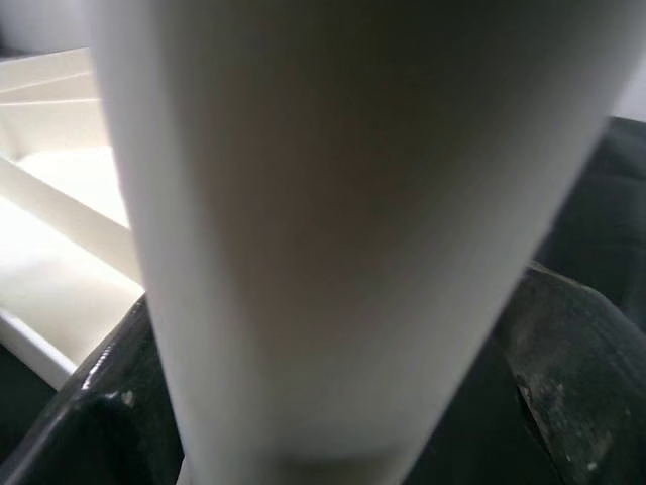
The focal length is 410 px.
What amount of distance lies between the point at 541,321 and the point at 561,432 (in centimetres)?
1.8

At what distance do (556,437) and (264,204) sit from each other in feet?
0.203

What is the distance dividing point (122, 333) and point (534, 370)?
0.228ft

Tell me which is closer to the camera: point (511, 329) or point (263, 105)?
point (263, 105)

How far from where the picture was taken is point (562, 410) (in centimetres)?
6.6

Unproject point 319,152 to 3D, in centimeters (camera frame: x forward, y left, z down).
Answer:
(4.8, 0.0, -1.0)

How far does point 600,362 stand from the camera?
0.199 ft

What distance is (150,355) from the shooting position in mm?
61

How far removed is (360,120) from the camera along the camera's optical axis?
2.03 inches

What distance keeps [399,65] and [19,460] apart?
71 millimetres

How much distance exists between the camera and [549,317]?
67mm

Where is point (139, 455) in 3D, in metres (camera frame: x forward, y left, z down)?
(0.062, 0.028, 0.033)

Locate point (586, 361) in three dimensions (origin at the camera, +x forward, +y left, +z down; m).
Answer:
(0.063, -0.041, 0.019)

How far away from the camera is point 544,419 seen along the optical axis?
2.71 inches

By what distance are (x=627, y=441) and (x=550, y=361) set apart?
0.013 metres

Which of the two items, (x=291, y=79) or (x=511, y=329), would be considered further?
(x=511, y=329)

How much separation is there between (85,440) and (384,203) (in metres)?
0.053

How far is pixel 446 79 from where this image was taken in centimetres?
6.3

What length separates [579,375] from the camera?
6.3cm

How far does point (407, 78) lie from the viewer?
5.5 cm
